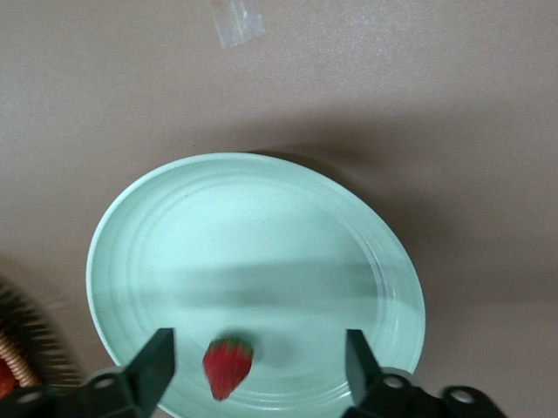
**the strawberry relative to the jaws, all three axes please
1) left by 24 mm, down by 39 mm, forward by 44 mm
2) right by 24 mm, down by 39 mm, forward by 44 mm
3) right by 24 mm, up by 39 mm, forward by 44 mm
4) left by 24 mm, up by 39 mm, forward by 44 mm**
1

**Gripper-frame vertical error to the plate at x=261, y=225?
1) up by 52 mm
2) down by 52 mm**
1

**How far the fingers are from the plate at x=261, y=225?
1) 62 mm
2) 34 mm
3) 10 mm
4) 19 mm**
1

